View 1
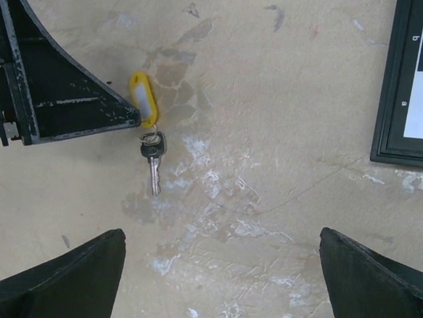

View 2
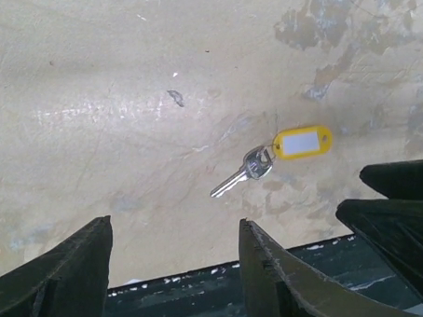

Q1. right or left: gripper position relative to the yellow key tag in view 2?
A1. left

